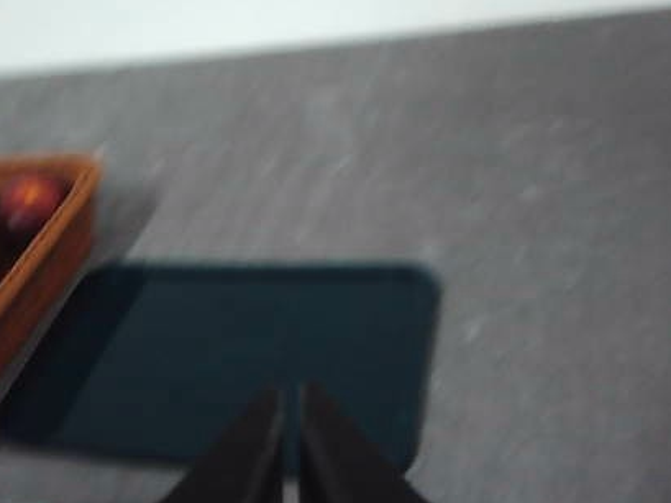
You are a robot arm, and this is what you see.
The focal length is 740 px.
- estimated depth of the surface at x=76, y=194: 54 cm
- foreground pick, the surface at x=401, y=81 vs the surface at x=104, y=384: the surface at x=104, y=384
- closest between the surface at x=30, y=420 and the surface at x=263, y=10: the surface at x=30, y=420
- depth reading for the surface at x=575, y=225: 50 cm
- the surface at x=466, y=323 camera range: 45 cm
